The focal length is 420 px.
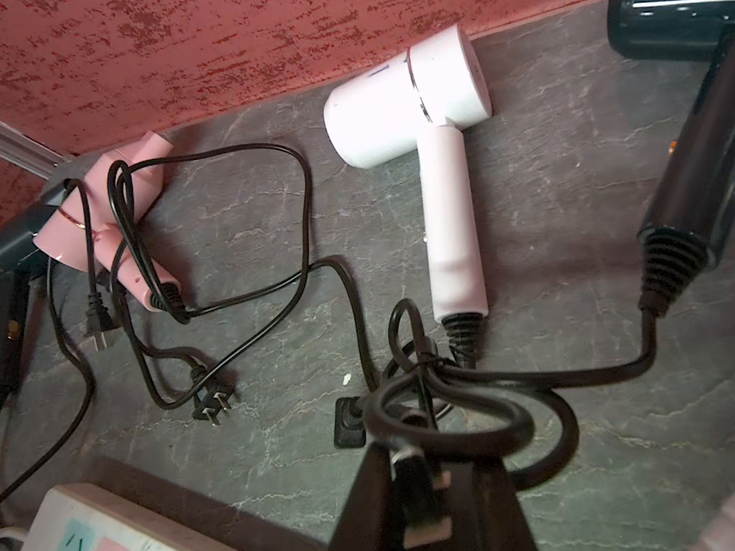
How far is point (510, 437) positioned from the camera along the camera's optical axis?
0.276ft

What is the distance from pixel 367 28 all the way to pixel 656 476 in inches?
16.00

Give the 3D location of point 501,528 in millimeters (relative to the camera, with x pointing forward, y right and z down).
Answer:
(66, 21, 36)

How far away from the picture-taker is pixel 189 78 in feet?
1.76

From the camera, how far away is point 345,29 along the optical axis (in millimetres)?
409

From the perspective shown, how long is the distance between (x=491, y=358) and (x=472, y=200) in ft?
0.31

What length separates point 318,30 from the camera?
42.0 cm

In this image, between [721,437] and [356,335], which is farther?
[356,335]

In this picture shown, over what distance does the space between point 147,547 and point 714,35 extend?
1.436 ft

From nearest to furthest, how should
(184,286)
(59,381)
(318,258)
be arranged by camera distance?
(318,258) < (184,286) < (59,381)

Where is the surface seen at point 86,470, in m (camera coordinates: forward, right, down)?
(0.420, -0.233, 0.151)

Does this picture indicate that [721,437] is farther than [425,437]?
Yes

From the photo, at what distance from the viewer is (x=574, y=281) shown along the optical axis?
235mm

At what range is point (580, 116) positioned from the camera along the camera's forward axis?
10.51 inches

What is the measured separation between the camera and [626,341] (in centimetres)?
21.0

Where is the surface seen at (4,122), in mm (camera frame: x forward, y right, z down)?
(738, -559, -229)

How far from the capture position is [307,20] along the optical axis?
41.0 cm

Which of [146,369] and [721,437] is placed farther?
[146,369]

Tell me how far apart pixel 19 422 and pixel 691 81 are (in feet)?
2.21

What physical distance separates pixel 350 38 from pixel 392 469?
425 mm

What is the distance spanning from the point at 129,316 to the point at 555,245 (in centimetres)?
39.7

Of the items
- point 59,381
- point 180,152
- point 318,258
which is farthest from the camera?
point 180,152

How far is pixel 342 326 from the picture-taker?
32.1cm
